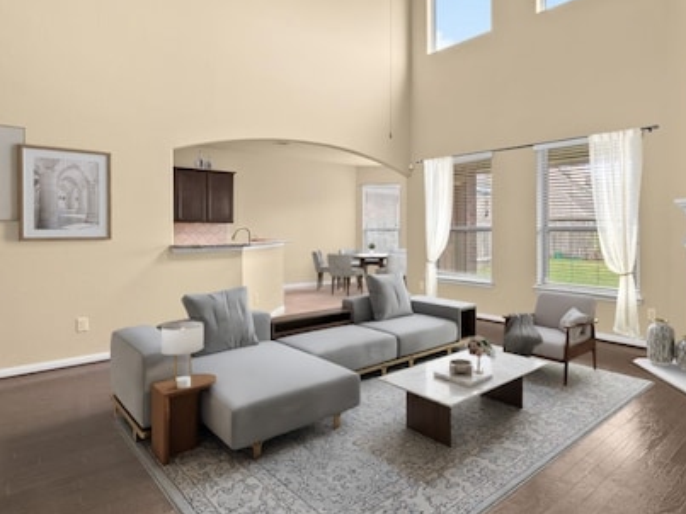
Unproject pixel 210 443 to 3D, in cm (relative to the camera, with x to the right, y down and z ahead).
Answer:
(-81, 116, 315)

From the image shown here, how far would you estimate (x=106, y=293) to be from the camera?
17.0 feet

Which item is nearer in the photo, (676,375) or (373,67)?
(676,375)

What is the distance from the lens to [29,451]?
3.19 metres

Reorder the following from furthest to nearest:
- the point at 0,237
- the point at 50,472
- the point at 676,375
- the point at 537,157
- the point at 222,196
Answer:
1. the point at 222,196
2. the point at 537,157
3. the point at 0,237
4. the point at 676,375
5. the point at 50,472

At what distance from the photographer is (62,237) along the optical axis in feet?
16.1

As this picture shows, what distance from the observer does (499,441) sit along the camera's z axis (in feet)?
9.56

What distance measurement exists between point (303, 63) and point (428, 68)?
212 cm

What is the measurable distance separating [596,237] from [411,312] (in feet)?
8.19

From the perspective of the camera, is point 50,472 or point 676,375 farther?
point 676,375

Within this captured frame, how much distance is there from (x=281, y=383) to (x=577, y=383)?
2531 mm

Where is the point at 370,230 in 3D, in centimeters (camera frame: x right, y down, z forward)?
(73, -68, 1146)

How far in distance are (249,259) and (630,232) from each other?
15.3 ft

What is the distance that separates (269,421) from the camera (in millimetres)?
2867

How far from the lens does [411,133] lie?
24.7ft

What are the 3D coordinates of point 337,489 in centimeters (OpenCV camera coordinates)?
(-1, 121, 252)

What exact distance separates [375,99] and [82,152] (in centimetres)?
400

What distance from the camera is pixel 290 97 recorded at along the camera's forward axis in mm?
6249

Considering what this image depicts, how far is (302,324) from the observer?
4.48 metres

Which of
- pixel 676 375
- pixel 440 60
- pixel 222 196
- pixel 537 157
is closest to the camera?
pixel 676 375

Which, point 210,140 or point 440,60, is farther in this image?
point 440,60

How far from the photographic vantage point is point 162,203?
5.46m

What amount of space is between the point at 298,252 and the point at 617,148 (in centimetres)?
725
